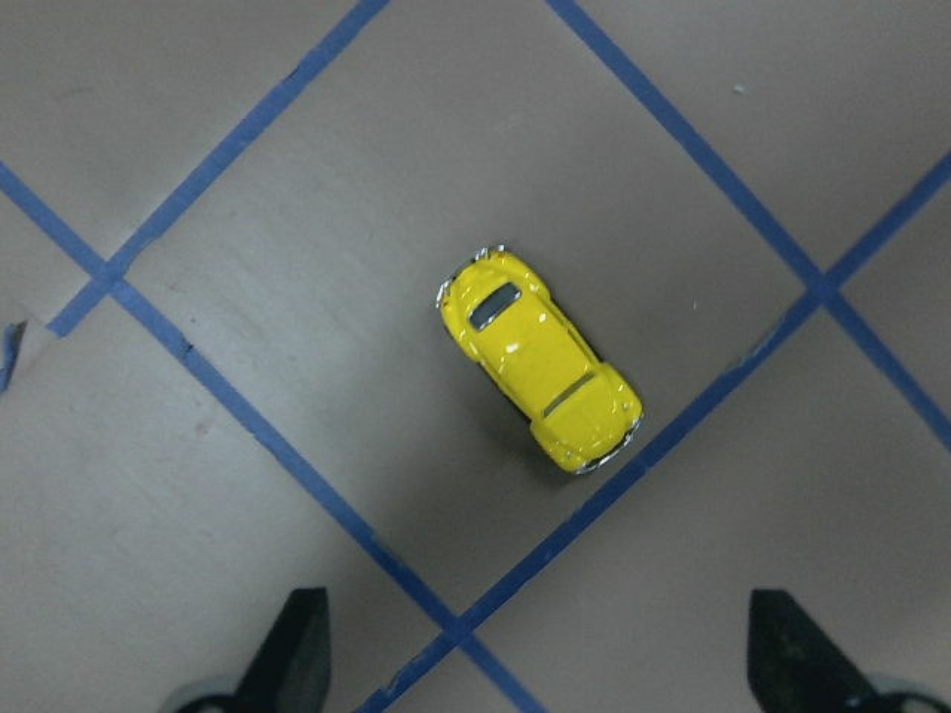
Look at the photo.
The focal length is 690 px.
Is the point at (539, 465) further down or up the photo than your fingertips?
up
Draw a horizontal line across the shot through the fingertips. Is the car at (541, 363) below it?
no
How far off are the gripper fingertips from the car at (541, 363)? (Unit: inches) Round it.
6
